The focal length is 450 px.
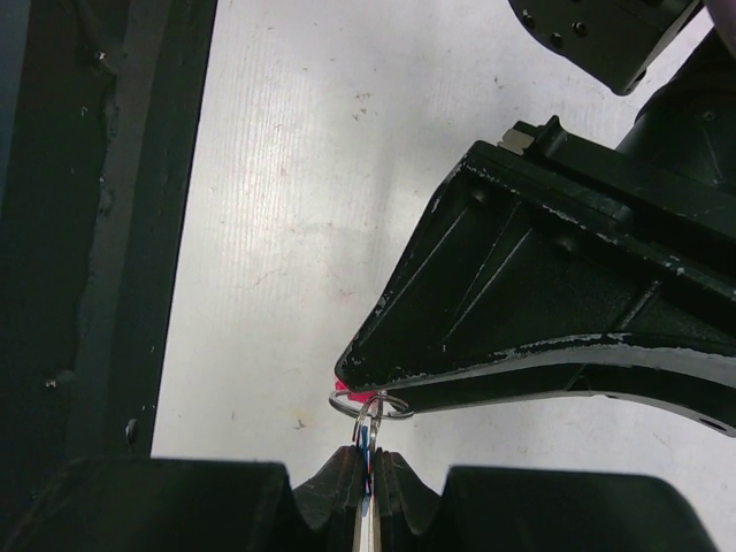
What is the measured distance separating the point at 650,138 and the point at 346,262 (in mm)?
235

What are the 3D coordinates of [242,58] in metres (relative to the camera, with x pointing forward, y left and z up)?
(0.305, 0.084, 0.147)

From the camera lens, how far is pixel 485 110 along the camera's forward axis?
30.6 centimetres

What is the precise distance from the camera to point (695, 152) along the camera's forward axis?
3.86 inches

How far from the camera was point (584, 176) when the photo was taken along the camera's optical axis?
109 mm

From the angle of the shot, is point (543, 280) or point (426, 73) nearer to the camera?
point (543, 280)

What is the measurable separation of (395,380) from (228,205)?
0.230m

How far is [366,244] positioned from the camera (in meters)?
0.323

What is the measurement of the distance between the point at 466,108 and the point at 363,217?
3.99 inches

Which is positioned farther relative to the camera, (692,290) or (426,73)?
(426,73)

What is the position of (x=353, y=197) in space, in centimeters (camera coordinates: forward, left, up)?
(31.8, 0.8, 5.4)

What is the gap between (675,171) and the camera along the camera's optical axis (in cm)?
9.8

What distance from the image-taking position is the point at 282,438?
349mm

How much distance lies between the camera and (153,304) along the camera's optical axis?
1.083 feet

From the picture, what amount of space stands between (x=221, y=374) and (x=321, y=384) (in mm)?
76

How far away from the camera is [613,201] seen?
101 millimetres

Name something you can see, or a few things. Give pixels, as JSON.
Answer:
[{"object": "thin silvery keyring", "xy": [370, 405]}, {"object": "blue key", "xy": [365, 442]}]

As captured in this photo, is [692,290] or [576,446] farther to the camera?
[576,446]
